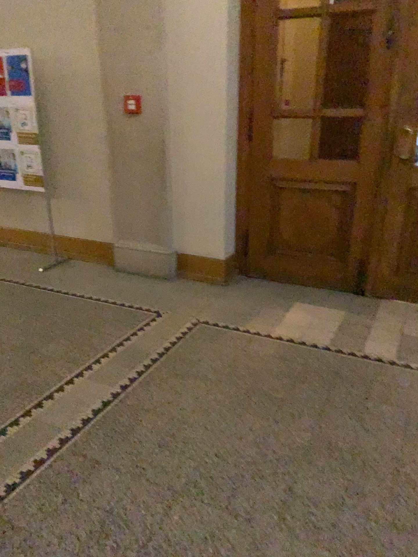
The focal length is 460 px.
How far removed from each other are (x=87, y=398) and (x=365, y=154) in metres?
2.62

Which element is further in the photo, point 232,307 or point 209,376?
point 232,307

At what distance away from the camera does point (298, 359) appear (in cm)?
285

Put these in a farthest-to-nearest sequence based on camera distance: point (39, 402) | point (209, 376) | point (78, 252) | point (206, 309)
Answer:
point (78, 252) > point (206, 309) > point (209, 376) > point (39, 402)

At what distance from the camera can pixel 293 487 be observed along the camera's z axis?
190cm

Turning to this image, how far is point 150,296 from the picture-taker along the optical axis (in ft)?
12.4

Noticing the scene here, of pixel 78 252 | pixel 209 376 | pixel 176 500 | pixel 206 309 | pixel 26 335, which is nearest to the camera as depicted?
pixel 176 500

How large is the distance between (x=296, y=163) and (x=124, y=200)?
5.04 feet

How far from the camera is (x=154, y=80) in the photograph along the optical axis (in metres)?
3.66

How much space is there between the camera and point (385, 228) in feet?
11.8

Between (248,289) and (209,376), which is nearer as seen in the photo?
(209,376)

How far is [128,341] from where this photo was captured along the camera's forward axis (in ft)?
10.1

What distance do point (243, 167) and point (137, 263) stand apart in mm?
1277

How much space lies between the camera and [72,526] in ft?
5.64

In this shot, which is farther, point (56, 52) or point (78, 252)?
point (78, 252)

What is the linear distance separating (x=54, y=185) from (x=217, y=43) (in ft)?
7.01

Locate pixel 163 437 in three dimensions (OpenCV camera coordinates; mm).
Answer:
(-212, 781, 2184)

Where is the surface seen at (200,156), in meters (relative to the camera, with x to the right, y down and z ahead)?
(-0.06, -0.96, 3.83)

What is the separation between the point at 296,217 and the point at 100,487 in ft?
8.82

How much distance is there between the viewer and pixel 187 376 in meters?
2.67

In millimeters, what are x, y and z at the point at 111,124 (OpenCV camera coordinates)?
(-830, -1269, 3945)

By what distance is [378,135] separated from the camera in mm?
3404

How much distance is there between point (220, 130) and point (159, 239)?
3.54 feet
